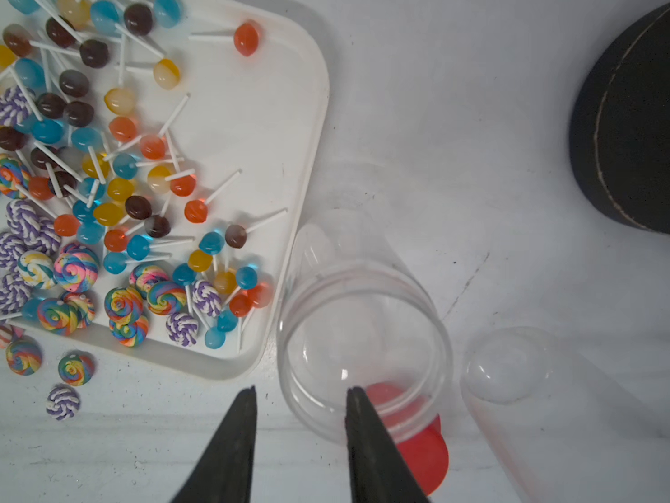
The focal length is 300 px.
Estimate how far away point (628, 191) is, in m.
0.166
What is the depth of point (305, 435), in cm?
23.9
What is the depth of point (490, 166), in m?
0.186
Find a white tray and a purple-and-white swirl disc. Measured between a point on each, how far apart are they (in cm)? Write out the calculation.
White tray: pixel (250, 121), depth ≈ 18.7 cm
Purple-and-white swirl disc: pixel (64, 402), depth ≈ 24.1 cm
Gap in the image plane ≈ 24.7 cm
Depth gap = 24.1 − 18.7 = 5.4 cm
Distance = √(gap in the image plane² + depth gap²) = √(24.7² + 5.4²) = 25.3 cm
